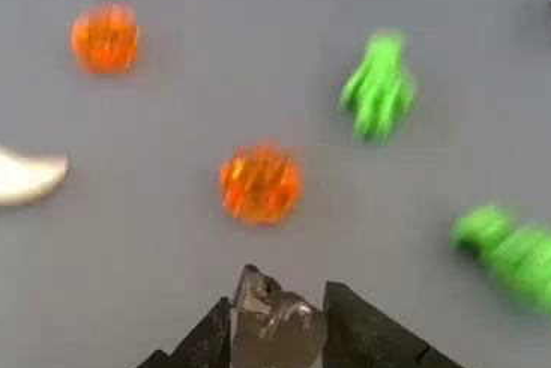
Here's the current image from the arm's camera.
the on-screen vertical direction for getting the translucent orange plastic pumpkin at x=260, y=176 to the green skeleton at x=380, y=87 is up
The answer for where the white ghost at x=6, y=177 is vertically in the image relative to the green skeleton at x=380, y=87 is down.
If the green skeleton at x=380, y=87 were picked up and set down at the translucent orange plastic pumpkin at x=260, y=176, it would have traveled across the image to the left.
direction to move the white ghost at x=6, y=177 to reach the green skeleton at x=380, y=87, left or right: right
